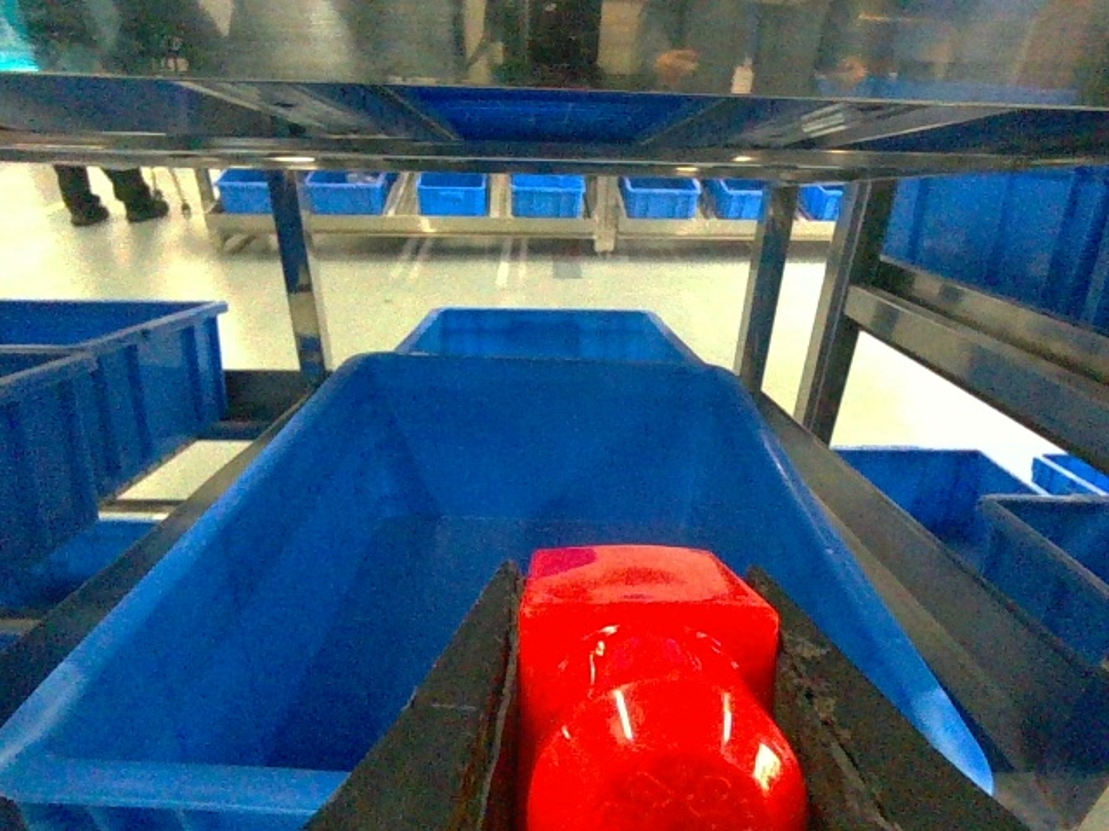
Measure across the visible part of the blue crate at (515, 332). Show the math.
Real size ≈ 34.3 cm
Edges: (415, 330), (678, 337)
Apparent size = sqrt((678 - 415)^2 + (337 - 330)^2) = 263 px
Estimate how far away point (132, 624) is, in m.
0.280
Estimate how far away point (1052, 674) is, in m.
0.451
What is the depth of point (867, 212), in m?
0.908
